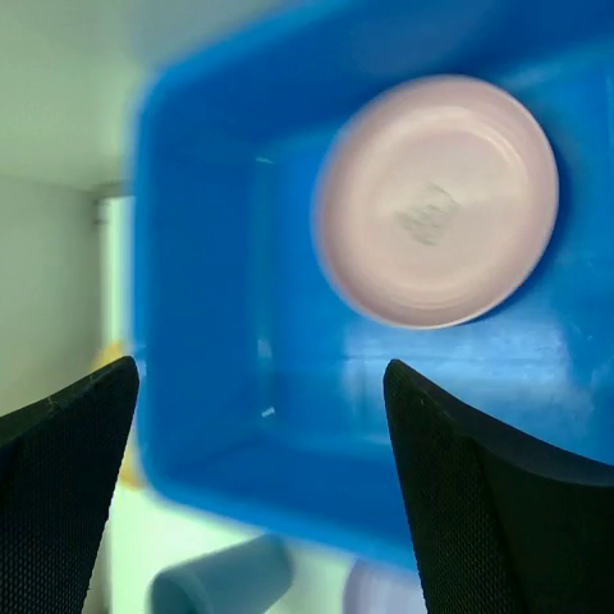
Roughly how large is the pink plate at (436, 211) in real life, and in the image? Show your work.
Physical size ≈ 18.9 cm
Edge pixels: (436, 77), (436, 326)
Size in pixels = 326 − 77 = 249 px
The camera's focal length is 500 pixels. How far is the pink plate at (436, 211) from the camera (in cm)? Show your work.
Distance from the camera = focal length × physical size / size in pixels = 500 × 18.9 / 249 = 38.0 cm
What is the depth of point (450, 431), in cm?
9.1
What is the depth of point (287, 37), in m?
0.352
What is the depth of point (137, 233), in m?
0.443
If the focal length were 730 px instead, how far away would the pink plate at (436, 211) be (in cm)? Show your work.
Distance from the camera = focal length × physical size / size in pixels = 730 × 18.9 / 249 = 55.4 cm
